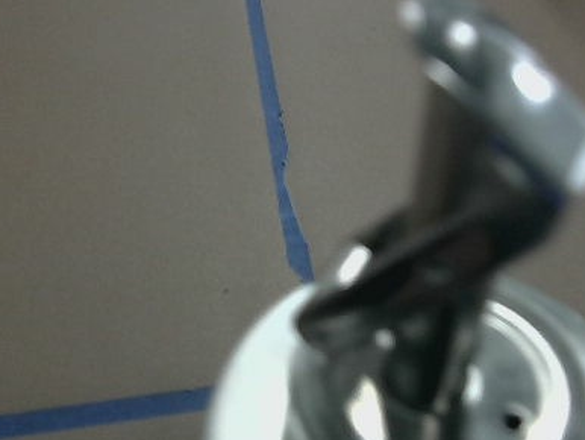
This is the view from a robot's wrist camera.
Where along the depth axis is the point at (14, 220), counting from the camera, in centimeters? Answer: 34cm
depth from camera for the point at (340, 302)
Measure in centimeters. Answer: 15cm
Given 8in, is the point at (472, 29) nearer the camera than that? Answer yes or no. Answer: yes
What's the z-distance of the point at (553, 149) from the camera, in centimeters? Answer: 11cm
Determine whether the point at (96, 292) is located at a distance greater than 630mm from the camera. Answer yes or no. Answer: no
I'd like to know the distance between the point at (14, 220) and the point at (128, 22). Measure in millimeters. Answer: 184mm
